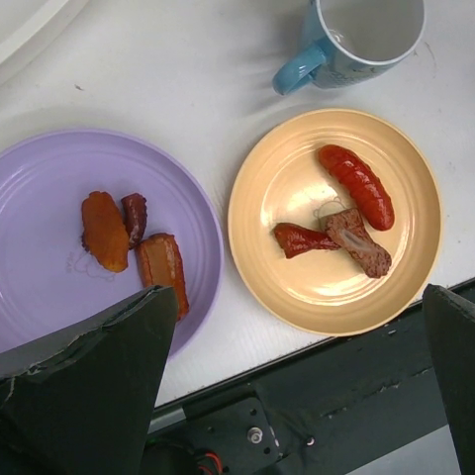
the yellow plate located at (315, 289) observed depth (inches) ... 15.4
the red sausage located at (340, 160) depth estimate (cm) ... 37.4
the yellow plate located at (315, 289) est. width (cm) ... 19.7
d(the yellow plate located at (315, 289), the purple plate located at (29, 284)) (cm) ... 23.3
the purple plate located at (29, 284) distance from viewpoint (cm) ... 33.4
